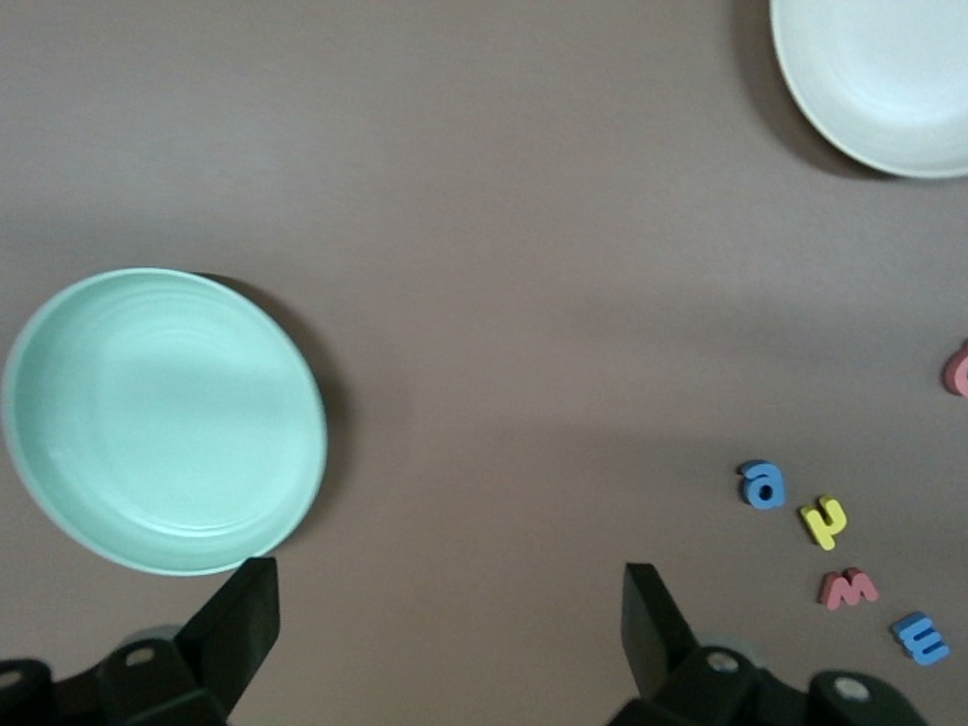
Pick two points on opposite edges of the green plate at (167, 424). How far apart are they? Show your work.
Physical size ≈ 19.8 cm
Edge pixels: (164, 269), (164, 572)
Size in pixels = 572 - 269 = 303 px
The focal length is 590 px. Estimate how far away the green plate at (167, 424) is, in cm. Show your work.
Distance from the camera = focal length * physical size / size in pixels = 590 * 19.8 / 303 = 38.6 cm
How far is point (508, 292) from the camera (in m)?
0.369
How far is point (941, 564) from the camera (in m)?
0.409
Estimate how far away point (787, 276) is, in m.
0.366
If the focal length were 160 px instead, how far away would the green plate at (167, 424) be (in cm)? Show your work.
Distance from the camera = focal length * physical size / size in pixels = 160 * 19.8 / 303 = 10.5 cm
